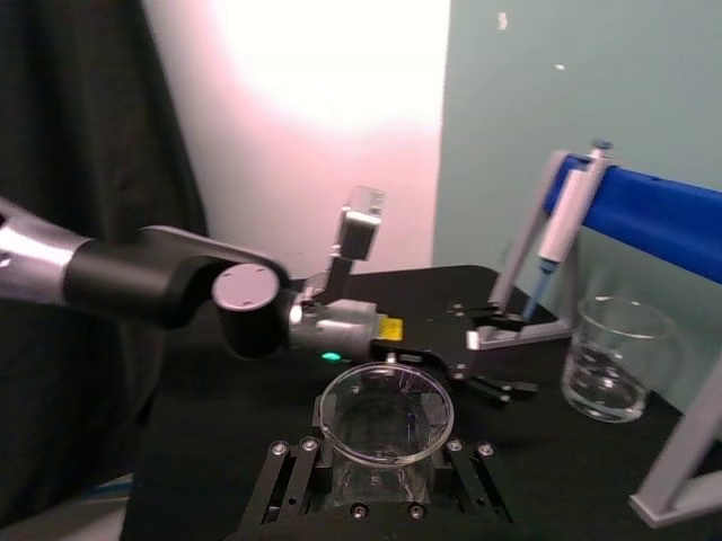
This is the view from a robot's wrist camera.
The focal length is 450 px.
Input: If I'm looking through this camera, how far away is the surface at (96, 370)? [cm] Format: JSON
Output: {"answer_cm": 93.3}
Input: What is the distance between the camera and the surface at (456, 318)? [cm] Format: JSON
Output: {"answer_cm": 42.5}
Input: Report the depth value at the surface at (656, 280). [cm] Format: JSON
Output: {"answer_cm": 53.5}
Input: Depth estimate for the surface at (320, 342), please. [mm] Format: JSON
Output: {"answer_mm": 403}
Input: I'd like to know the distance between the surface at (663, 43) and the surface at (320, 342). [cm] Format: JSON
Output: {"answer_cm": 50.5}
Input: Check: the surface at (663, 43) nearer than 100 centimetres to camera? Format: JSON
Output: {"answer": true}
